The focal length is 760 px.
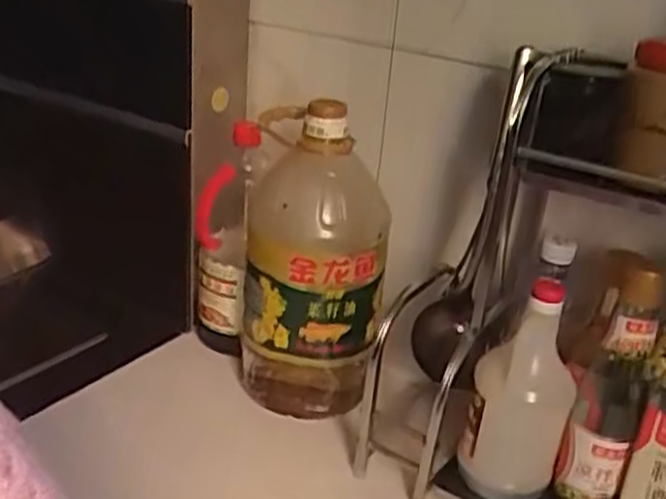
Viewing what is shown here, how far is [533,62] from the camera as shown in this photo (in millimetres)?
610

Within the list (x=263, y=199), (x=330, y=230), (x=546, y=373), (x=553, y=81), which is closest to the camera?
(x=553, y=81)

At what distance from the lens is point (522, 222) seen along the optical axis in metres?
0.73

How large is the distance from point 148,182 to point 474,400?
0.48m

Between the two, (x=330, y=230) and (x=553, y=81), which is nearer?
(x=553, y=81)

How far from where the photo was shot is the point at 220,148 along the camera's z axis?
0.89 meters

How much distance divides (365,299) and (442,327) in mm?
89

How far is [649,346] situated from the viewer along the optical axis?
0.66m

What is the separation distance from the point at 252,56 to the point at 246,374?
1.278 feet

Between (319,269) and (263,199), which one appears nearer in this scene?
(319,269)

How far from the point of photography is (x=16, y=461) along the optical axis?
26.3 centimetres

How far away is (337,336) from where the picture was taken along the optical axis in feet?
2.63

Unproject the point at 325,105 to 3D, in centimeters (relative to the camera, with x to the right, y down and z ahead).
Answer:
(-0.7, -14.0, 74.2)

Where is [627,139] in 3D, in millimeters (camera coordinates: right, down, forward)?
(233, -87, 608)

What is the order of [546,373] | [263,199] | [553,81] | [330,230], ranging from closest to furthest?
[553,81]
[546,373]
[330,230]
[263,199]

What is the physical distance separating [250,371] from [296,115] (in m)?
0.29

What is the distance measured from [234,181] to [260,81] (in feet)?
0.52

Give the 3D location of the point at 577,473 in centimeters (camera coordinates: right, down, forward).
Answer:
(22.2, 20.4, 69.9)

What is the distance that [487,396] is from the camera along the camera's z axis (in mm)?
711

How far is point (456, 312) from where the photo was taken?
74.5cm

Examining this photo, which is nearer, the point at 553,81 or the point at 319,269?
the point at 553,81

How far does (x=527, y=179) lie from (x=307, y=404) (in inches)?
14.07

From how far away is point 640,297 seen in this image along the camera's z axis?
62.7cm
